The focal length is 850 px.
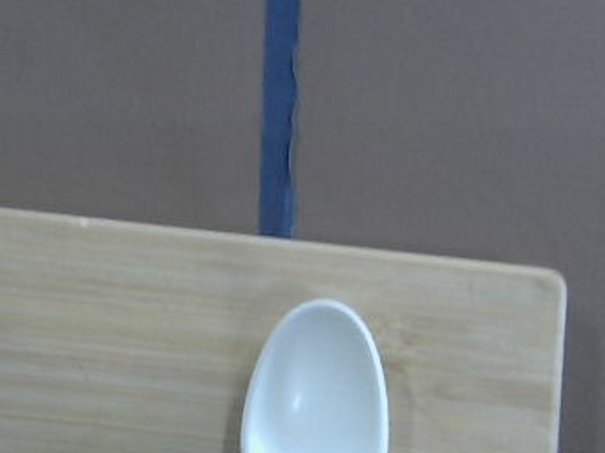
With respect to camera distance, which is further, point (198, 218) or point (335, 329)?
point (198, 218)

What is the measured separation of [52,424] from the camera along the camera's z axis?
198 millimetres

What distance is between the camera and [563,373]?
8.61 inches

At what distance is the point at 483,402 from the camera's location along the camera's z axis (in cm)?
20.2

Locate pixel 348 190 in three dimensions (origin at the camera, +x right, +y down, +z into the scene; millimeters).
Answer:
(12, -9, 228)

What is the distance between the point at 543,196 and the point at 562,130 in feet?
0.063

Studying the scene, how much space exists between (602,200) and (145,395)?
0.130 metres

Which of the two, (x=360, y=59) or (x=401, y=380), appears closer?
(x=401, y=380)

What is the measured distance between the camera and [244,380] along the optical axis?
0.202 m

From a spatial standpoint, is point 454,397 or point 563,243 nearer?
point 454,397

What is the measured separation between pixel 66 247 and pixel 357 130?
0.082m

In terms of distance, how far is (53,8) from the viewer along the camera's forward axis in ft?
0.779

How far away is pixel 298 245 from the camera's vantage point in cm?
21.0

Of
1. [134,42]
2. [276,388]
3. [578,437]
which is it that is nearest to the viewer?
[276,388]

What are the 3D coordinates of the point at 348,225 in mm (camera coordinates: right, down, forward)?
(12, 0, 226)

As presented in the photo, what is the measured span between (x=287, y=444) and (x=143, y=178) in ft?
0.270

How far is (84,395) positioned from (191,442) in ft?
0.092

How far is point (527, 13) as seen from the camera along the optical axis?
9.48 inches

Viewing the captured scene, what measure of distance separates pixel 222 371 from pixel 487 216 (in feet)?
0.268

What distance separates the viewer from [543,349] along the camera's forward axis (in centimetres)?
20.5

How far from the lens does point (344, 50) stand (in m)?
0.237

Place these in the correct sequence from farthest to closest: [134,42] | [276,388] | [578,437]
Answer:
[134,42], [578,437], [276,388]

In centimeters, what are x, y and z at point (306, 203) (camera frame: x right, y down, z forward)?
(0.1, -0.6, 22.7)
